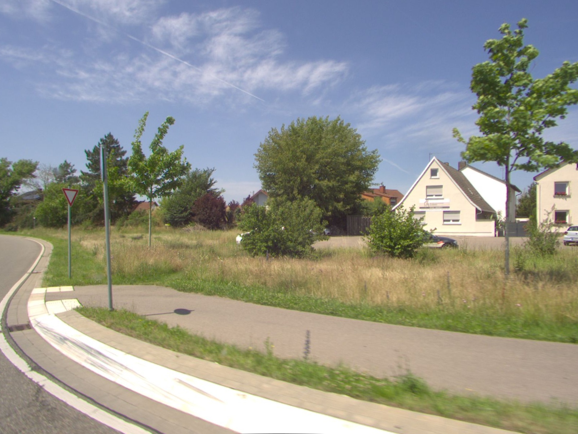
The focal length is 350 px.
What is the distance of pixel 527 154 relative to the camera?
7.70 metres

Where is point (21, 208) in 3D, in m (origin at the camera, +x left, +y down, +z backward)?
(45.27, -1.46, -58.45)

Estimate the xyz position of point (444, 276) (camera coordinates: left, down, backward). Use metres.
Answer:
(-3.50, 1.30, -8.10)

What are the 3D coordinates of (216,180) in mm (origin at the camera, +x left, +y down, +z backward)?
(10661, -5124, -51759)

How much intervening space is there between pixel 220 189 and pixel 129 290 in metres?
43.1

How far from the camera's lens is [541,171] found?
8176 millimetres

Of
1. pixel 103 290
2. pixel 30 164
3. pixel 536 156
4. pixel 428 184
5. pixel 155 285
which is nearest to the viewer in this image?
pixel 536 156

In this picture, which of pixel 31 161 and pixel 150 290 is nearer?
pixel 150 290

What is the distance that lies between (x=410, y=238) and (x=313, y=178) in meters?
22.4

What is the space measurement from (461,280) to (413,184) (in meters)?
32.2

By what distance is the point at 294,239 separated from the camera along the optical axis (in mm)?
14359

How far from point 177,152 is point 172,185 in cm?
188

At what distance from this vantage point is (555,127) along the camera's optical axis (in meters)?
7.28

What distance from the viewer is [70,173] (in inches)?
2457

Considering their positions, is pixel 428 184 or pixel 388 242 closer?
pixel 388 242

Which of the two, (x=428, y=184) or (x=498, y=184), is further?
(x=498, y=184)

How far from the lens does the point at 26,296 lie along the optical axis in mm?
8174

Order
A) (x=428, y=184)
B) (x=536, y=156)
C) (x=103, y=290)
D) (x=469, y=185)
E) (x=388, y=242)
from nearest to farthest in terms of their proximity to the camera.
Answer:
1. (x=536, y=156)
2. (x=103, y=290)
3. (x=388, y=242)
4. (x=428, y=184)
5. (x=469, y=185)

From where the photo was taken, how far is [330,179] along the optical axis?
3771 cm

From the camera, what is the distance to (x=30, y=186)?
53.2m

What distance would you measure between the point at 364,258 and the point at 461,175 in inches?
1532

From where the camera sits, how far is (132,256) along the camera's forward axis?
39.6 feet

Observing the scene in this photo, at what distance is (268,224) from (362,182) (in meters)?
28.5
